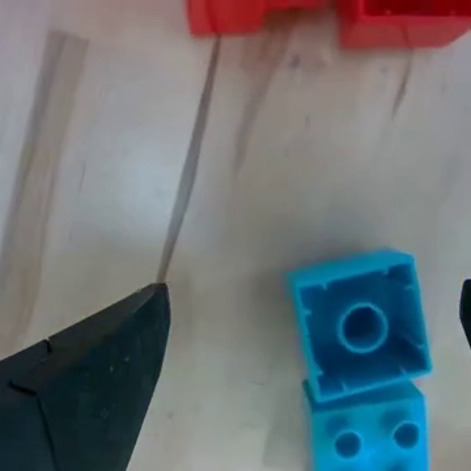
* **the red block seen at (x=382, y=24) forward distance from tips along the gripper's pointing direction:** 21 mm
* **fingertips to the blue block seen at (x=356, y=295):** 9 mm
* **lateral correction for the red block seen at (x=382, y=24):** right
